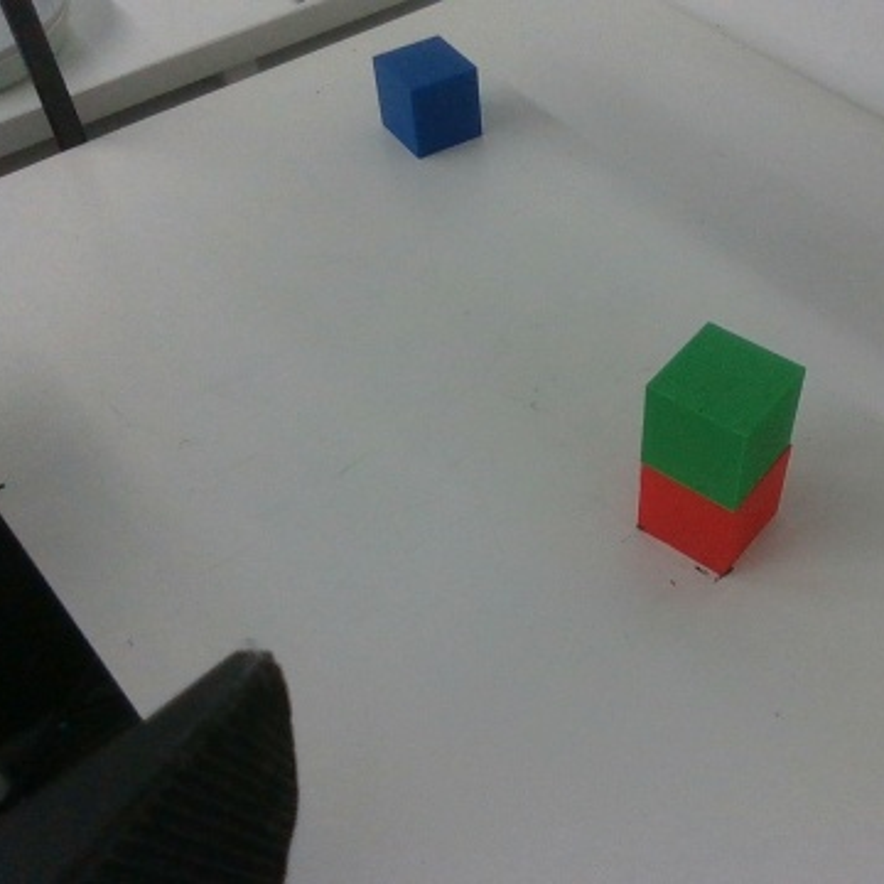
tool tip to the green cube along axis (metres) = 0.339
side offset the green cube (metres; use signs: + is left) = -0.056
